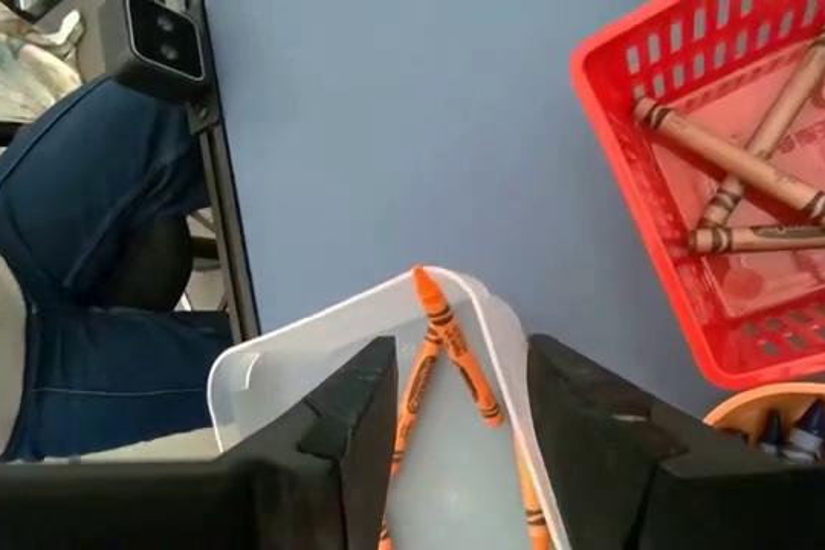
Query: If the robot was trying to centre the blue crayon near (x=805, y=440), did its aim overshoot to the left?
(A) yes
(B) no
Result: (A) yes
Query: Suppose the orange wax crayon near (x=439, y=310) and the blue crayon near (x=805, y=440) swapped positions. From the camera's view, which side of the orange wax crayon near (x=439, y=310) would the blue crayon near (x=805, y=440) sit on, left or right?
(A) right
(B) left
Result: (B) left
